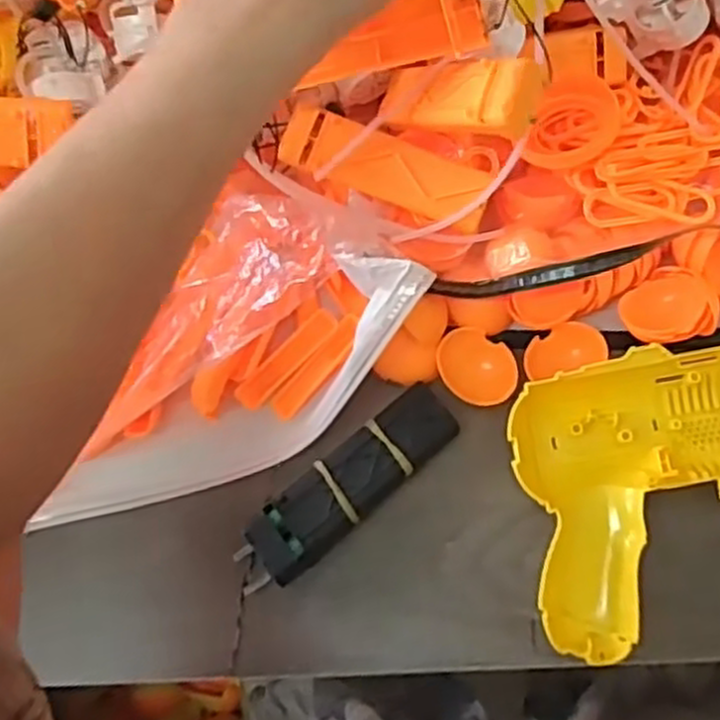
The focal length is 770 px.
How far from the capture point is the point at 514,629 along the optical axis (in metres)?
0.389

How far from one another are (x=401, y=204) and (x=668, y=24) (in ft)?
0.559

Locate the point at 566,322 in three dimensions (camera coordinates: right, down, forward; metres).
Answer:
(0.109, -0.020, 0.400)

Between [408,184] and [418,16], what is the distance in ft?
0.274

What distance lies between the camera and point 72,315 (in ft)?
0.771

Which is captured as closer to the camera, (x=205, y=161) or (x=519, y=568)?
(x=205, y=161)

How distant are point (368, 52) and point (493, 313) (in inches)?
5.83

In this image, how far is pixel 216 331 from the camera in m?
0.381

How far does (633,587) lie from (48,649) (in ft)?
0.888

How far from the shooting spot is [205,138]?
0.249 meters

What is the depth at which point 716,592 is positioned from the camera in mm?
371

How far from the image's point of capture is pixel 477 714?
14.95 inches

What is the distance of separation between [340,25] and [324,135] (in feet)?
0.427

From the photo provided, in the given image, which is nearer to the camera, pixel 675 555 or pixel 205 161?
pixel 205 161

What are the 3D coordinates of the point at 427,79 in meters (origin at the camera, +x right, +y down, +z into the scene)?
(0.033, -0.140, 0.366)

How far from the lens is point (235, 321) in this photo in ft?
1.247

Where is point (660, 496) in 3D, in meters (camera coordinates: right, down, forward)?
(0.143, 0.063, 0.372)

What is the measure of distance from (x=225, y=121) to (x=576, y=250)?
200 mm

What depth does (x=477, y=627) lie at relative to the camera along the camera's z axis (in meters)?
0.394

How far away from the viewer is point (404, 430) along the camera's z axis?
0.393 m
